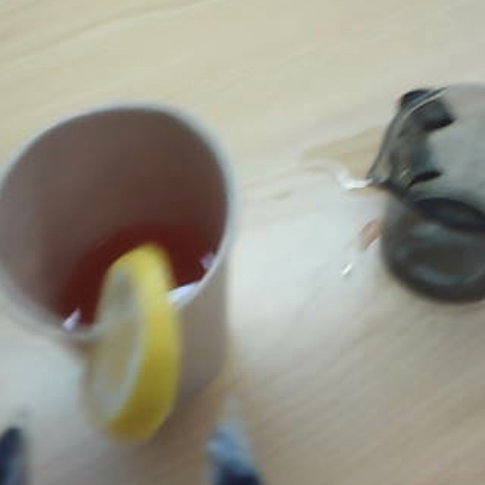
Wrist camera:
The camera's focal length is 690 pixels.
How long is the thin pale-yellow lemon slice at (134, 342)?
Answer: 1.8 in
Next, the distance between the thin pale-yellow lemon slice at (134, 342) and the off-white tapered paper cup at (116, 231).
Answer: 3.9 in
The off-white tapered paper cup at (116, 231) or the thin pale-yellow lemon slice at (134, 342): which one is farther away from the camera?
Answer: the off-white tapered paper cup
